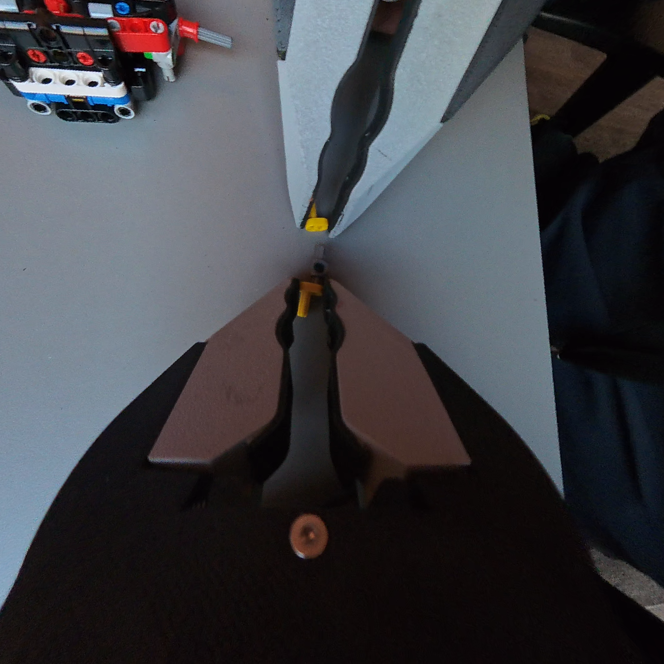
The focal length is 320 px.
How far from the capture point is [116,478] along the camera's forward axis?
61mm

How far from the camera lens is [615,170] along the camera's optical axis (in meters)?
0.23

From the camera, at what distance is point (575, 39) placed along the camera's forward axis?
0.28m

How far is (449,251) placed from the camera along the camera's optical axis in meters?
0.18

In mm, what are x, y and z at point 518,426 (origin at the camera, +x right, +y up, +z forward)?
(99, -49, 182)

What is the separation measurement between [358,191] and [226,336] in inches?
3.30

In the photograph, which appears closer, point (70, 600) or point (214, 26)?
point (70, 600)

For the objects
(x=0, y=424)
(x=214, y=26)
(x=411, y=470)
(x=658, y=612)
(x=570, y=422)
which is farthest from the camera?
(x=658, y=612)

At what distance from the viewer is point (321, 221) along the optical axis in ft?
0.50

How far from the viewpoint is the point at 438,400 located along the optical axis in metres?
0.08

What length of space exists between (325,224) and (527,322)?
0.13 m

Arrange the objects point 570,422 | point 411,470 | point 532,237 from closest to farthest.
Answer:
point 411,470 → point 532,237 → point 570,422

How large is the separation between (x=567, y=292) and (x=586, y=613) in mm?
216

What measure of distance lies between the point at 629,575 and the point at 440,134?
1.48 meters

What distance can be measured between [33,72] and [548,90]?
155.3 cm

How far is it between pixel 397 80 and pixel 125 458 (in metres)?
0.14

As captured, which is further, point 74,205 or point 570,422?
point 570,422

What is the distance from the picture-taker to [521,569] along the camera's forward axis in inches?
2.00

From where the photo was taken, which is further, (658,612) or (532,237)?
(658,612)

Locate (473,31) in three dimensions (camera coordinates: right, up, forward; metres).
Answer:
(0.047, 0.101, 0.104)

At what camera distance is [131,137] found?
0.14 meters

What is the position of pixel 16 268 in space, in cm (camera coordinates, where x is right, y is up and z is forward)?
(-12.9, 2.6, 12.1)

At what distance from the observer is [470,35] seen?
0.10 meters
